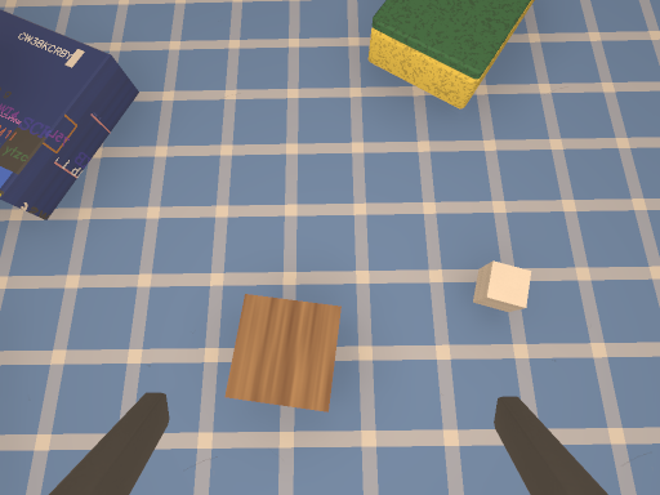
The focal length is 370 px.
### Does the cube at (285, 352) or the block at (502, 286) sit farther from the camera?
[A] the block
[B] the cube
A

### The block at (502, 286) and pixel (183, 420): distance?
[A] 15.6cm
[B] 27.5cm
A

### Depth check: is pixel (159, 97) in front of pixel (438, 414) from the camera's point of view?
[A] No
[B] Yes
A

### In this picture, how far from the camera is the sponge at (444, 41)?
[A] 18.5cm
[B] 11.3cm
A

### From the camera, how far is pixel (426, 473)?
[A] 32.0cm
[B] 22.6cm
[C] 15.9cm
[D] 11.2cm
C

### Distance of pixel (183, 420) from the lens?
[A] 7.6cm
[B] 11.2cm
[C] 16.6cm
C

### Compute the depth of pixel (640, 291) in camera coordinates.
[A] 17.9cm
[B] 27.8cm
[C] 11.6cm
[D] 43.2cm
A

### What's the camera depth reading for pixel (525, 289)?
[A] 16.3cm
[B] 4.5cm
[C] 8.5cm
A

